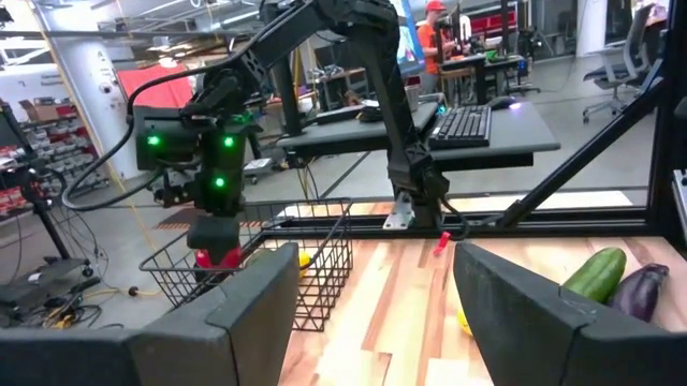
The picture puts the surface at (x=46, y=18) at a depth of 4860 mm.
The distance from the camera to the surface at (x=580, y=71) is 4490 mm.
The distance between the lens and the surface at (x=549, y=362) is 64 mm.
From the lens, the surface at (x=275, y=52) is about 445 mm away.
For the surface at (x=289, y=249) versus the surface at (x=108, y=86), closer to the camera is the surface at (x=289, y=249).
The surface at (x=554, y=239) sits 575 mm from the camera.
